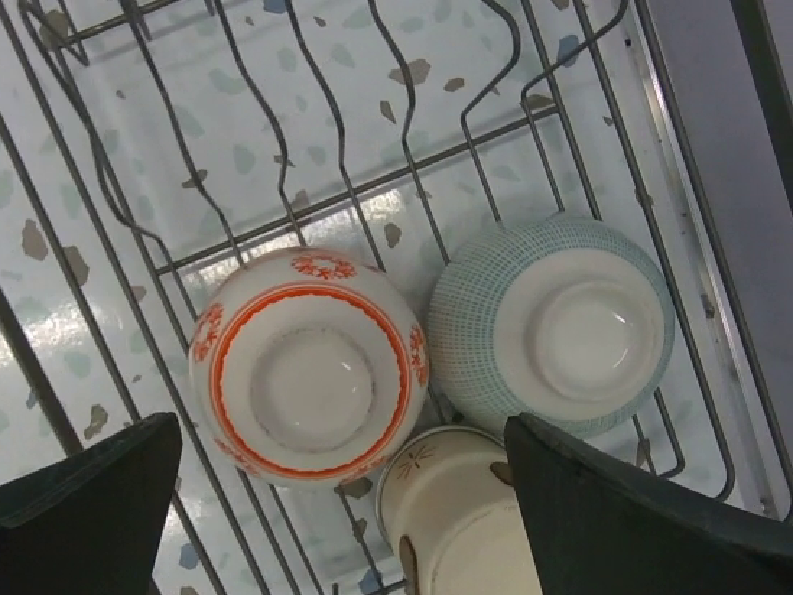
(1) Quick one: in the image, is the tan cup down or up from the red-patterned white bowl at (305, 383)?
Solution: Down.
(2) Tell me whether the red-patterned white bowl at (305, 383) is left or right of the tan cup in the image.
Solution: Left.
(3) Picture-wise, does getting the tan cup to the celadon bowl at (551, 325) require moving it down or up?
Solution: Up.
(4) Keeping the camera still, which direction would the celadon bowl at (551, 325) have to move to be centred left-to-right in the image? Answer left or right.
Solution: Left.
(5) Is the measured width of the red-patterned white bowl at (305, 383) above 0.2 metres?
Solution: No.
